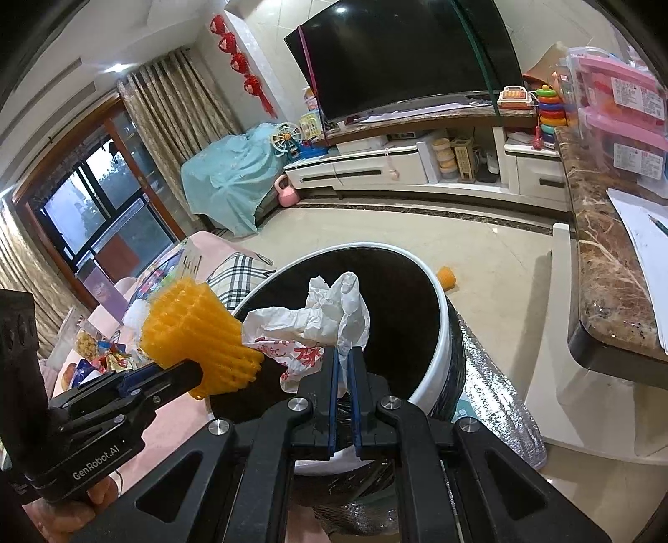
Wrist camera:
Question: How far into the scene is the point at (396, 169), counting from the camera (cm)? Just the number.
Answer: 116.8

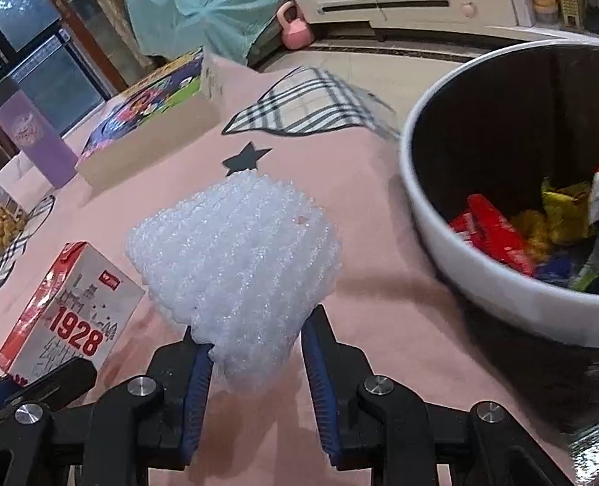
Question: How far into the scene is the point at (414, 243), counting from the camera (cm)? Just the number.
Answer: 17.2

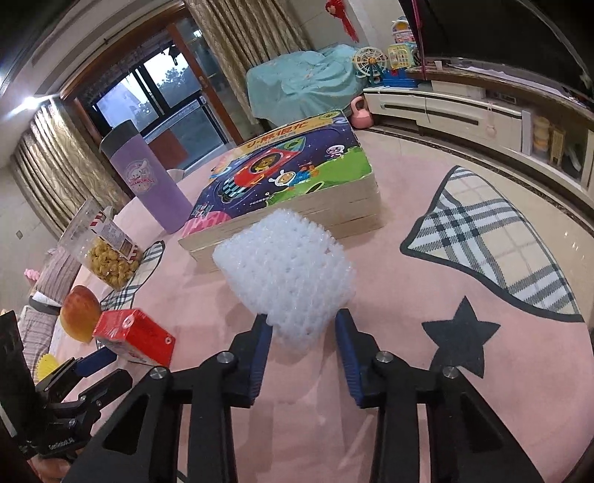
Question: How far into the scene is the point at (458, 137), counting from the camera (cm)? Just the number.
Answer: 90.0

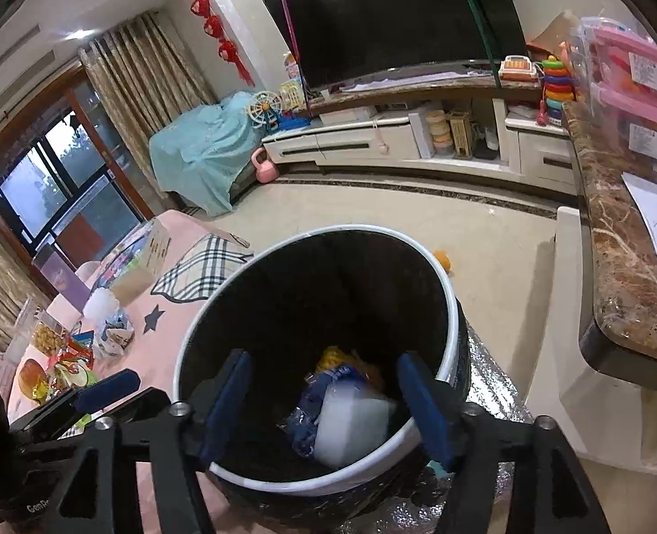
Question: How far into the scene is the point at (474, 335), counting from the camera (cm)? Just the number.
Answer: 43.1

